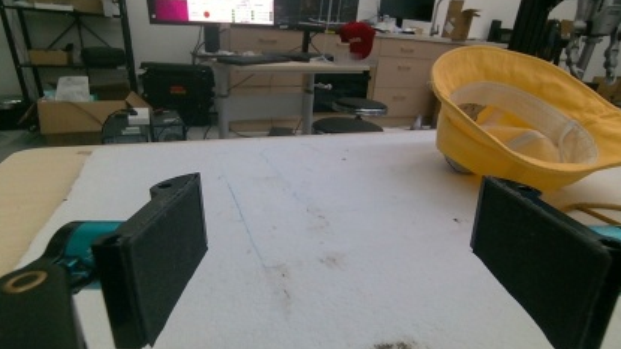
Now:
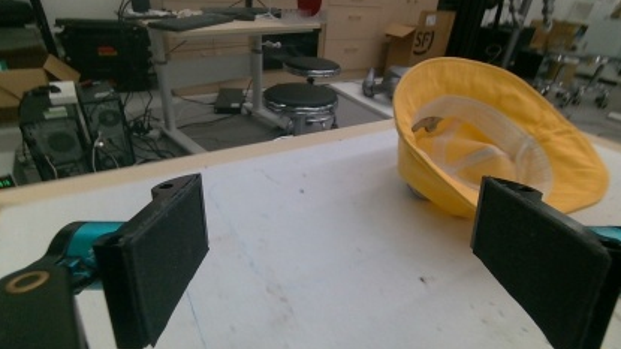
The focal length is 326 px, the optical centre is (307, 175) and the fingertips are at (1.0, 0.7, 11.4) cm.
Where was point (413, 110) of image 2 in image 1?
[452, 87]
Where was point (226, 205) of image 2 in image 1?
[275, 161]
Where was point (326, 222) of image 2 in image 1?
[365, 178]
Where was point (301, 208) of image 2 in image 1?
[342, 168]
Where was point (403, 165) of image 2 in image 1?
[440, 134]
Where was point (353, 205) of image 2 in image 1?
[391, 171]
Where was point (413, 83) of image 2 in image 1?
[451, 63]
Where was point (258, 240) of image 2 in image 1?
[302, 182]
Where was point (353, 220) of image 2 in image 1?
[390, 180]
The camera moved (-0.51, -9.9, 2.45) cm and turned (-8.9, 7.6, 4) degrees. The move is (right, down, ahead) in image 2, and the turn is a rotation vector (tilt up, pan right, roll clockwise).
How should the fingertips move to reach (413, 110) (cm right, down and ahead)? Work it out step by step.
In image 1: (452, 87)
Lens distortion: small
With the camera's turn undone = (452, 87) rotated by (8.9, -7.6, -4) degrees = (401, 27)
Parallax in y = 27 - 110 = -83 px
Pixels from centre = 27 - 175 = -148 px
Depth = (focal length * move down - pixels from centre * move ahead) / parallax = (326 * (-9.9) - (-148) * 2.45) / (-83) = (-3227.4 - (-362.6)) / (-83) = -2864.8 / (-83) = 34.5 cm
Right of the camera ~ 11.4 cm
Down from the camera ~ -7.0 cm
Offset = (right, down, depth) - fingertips = (11.4, -7.0, 34.5) - (1.0, 0.7, 11.4) = (10.4, -7.7, 23.1) cm
Would closing now pinch that exact spot? no
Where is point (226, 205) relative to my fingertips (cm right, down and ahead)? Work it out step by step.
In image 1: (275, 161)
Lens distortion: small
With the camera's turn undone = (275, 161) rotated by (8.9, -7.6, -4) degrees = (227, 113)
Parallax in y = 113 - 205 = -92 px
Pixels from centre = 113 - 175 = -62 px
Depth = (focal length * move down - pixels from centre * move ahead) / parallax = (326 * (-9.9) - (-62) * 2.45) / (-92) = (-3227.4 - (-151.9)) / (-92) = -3075.5 / (-92) = 33.4 cm
Right of the camera = (x - centre x) * depth / focal length = (226 - 307) * 33.4 / 326 = -8.3 cm
Down from the camera = (y - centre y) * depth / focal length = (205 - 175) * 33.4 / 326 = 3.1 cm
Offset = (right, down, depth) - fingertips = (-8.3, 3.1, 33.4) - (1.0, 0.7, 11.4) = (-9.3, 2.4, 22.0) cm
Would closing now pinch that exact spot? no
